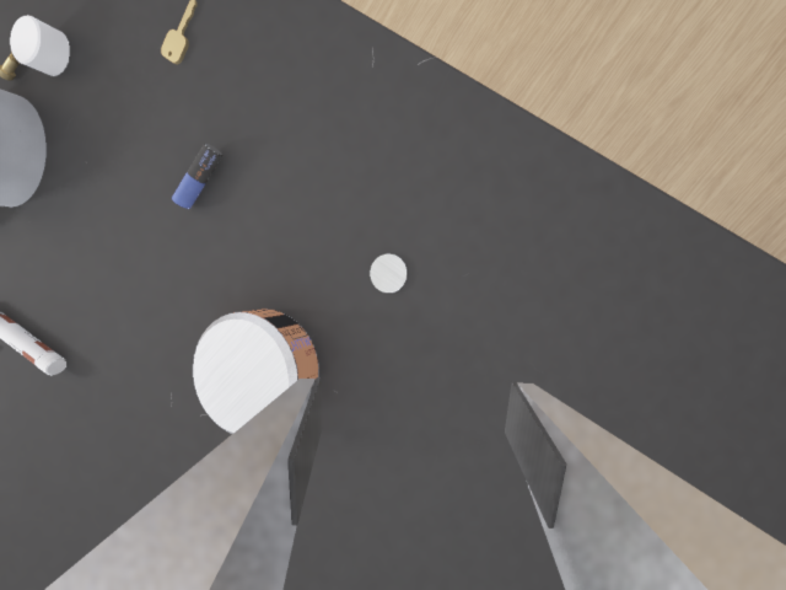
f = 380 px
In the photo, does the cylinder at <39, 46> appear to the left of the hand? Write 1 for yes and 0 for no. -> 1
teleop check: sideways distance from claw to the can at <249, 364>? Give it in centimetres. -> left: 9.8 centimetres
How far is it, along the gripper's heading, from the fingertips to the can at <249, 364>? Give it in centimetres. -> roughly 12.9 centimetres
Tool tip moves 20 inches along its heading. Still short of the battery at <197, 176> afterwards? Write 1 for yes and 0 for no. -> 0
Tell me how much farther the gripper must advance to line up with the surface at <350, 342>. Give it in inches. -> roughly 5.7 inches
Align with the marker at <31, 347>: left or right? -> left
